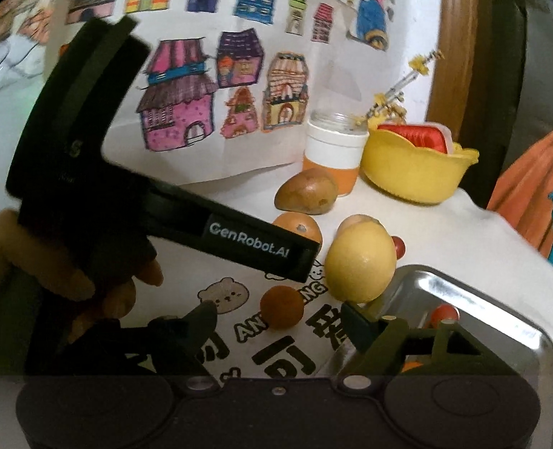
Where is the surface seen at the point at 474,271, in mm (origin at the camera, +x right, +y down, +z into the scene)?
(235, 52, 251)

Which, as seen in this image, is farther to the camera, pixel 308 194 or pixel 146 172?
pixel 308 194

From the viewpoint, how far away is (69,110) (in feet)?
0.216

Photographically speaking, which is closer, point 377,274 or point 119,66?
point 119,66

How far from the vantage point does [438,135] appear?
1.009ft

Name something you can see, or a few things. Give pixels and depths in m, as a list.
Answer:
- tray [490,302]: 0.185 m

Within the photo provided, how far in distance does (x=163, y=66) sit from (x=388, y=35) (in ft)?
1.331

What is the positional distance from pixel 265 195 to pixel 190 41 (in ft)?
0.681

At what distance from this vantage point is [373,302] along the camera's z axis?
190 mm

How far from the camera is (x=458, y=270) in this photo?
0.828ft

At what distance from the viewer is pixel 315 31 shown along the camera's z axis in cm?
28.6

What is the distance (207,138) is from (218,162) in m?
0.030

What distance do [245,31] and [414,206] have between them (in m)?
0.330

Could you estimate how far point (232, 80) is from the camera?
0.801ft

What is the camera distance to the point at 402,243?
250 mm

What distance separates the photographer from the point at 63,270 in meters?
0.086

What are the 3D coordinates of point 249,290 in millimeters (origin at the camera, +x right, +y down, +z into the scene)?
(-22, 52, 206)

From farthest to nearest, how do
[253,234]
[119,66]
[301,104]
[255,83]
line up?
[301,104] > [255,83] > [253,234] > [119,66]
